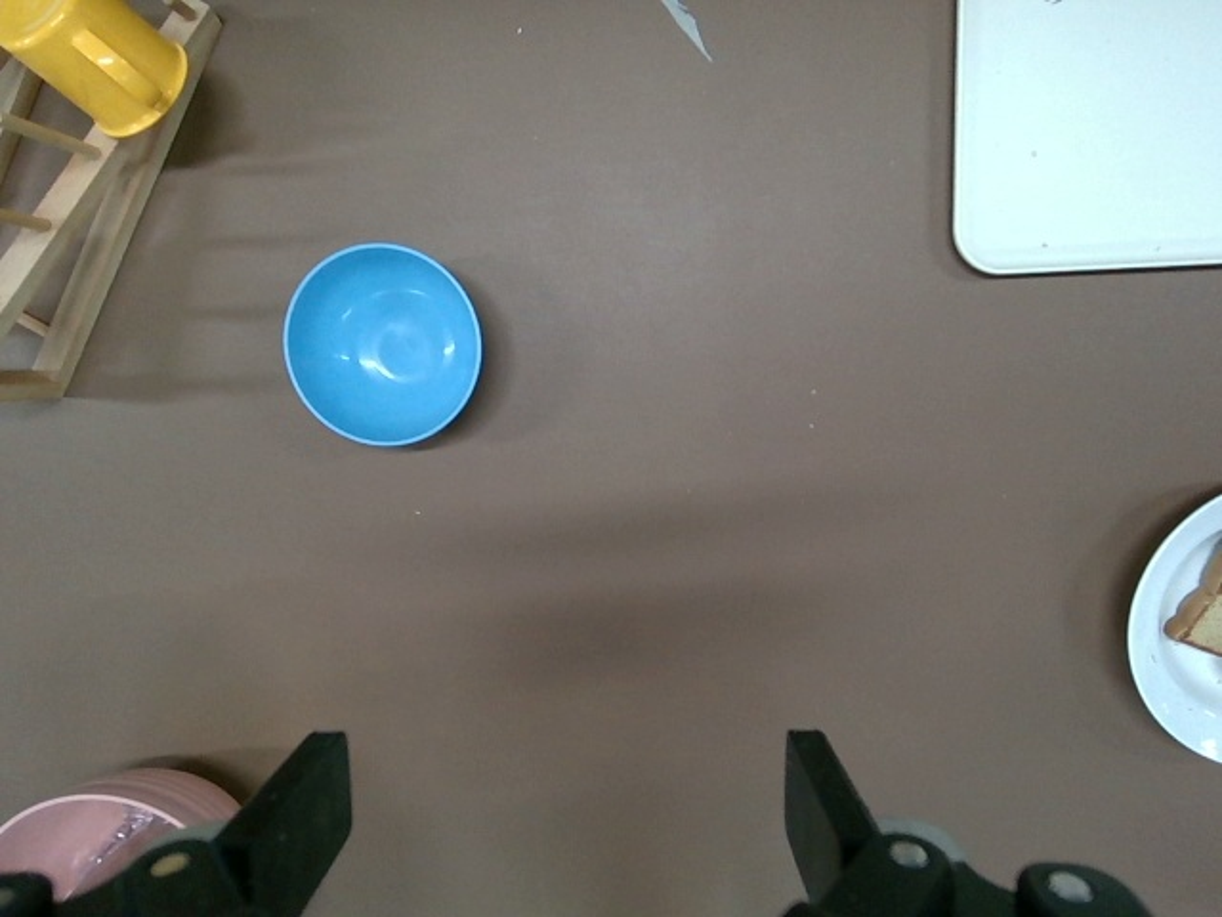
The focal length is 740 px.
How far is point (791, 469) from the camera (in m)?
0.546
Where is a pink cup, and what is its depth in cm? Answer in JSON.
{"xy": [79, 839], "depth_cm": 56.2}
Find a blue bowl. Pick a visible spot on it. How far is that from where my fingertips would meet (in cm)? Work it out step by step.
Where the fingertips would meet: pixel (570, 746), depth ~ 16.4 cm
Blue bowl: pixel (384, 348), depth ~ 53.3 cm
Ahead = object depth - fingertip depth = 53.3 - 16.4 = 36.9 cm
Right of the fingertips ~ -15.7 cm
Down from the fingertips ~ -14.8 cm
Straight-line distance = sqrt(ahead**2 + right**2 + down**2) = sqrt(36.9**2 + (-15.7)**2 + (-14.8)**2) = 42.7 cm
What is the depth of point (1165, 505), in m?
0.541
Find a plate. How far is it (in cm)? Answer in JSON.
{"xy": [1177, 677], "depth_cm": 54.9}
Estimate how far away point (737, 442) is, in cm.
54.4
